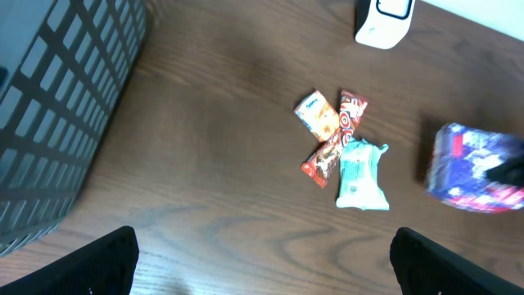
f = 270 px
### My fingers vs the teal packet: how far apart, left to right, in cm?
Should be 15.9 cm right.

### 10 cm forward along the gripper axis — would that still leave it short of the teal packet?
yes

